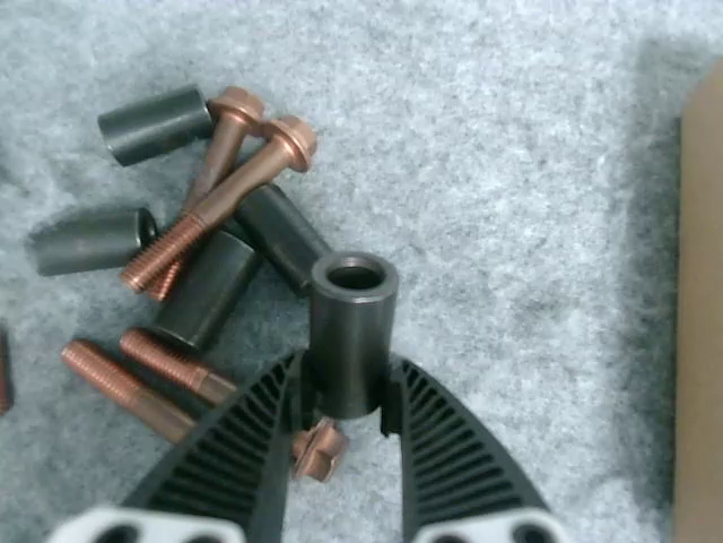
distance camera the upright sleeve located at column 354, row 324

10.6 centimetres.

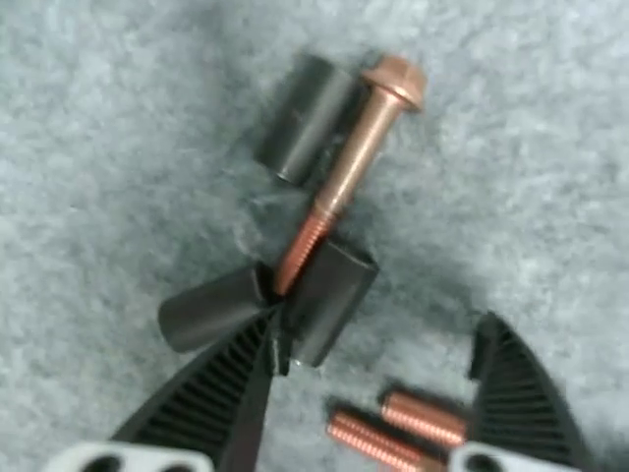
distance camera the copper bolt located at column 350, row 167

11.8 centimetres.

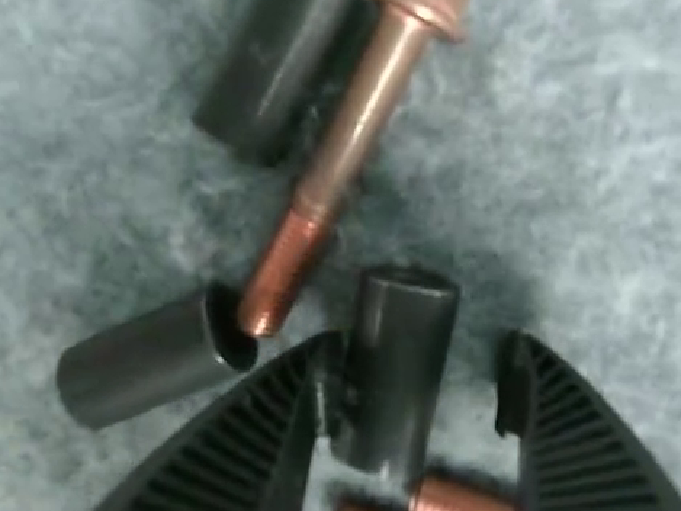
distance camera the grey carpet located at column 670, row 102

11.7 centimetres.

